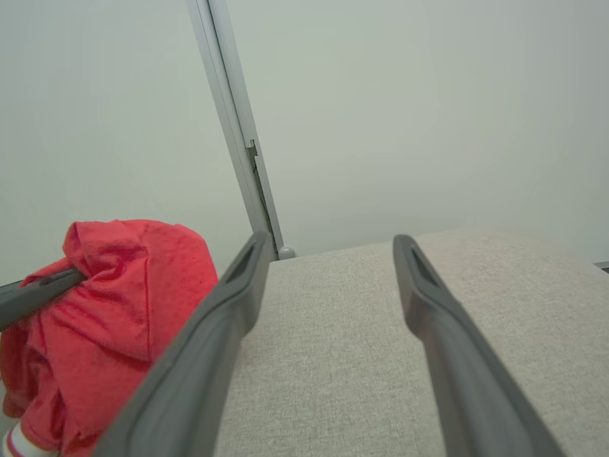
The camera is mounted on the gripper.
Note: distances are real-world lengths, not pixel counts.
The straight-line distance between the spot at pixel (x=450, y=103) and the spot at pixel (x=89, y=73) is 69.8 cm.
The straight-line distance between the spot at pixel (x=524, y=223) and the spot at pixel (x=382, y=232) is 33.6 cm.
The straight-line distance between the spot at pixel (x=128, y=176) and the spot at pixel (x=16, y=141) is 23.4 cm.
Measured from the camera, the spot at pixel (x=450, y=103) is 58.5 cm away.
